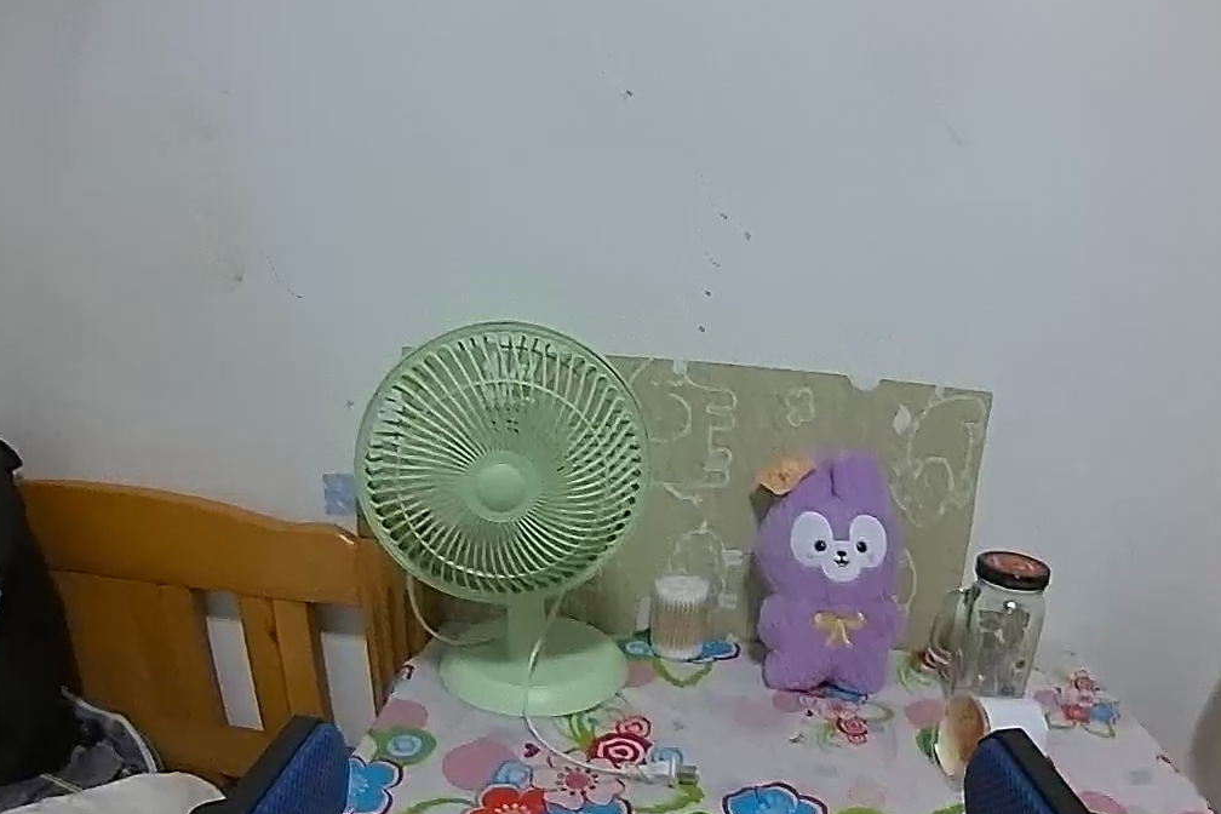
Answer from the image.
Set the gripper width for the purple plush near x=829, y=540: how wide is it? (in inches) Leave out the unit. 4.9
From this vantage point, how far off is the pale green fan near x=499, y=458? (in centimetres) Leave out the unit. 50.5
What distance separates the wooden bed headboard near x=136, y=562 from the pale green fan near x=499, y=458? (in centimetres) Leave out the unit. 55.5
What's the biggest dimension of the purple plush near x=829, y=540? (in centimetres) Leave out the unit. 21.2
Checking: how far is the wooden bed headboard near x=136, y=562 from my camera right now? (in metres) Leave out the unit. 0.723
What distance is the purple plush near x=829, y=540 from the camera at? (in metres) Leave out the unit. 0.664
